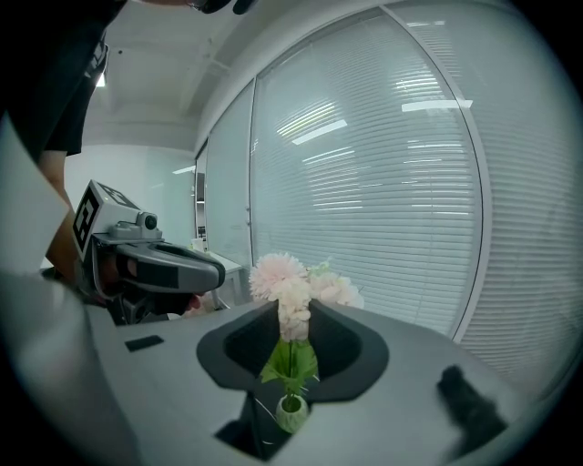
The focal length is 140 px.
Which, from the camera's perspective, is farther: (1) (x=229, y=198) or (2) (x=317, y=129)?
(1) (x=229, y=198)

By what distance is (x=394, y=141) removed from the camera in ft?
1.189

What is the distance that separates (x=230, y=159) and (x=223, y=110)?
32.02 inches

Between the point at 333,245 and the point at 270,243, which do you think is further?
the point at 270,243

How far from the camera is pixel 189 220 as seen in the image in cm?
219.2

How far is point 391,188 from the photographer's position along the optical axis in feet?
1.311

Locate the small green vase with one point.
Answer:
(291, 417)

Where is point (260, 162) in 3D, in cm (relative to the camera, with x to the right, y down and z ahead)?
(-21.2, -44.7, 82.4)

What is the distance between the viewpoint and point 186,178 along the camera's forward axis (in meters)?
2.089

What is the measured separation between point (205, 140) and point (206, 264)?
247.5 cm

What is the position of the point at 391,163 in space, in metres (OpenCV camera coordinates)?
(0.340, -0.235, 0.386)

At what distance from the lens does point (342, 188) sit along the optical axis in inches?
20.35

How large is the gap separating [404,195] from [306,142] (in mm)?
487

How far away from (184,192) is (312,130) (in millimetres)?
2595

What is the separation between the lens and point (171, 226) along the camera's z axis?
77.63 inches

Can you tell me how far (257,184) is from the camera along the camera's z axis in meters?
0.856

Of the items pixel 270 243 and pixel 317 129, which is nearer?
pixel 317 129

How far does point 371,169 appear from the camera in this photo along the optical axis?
0.436m
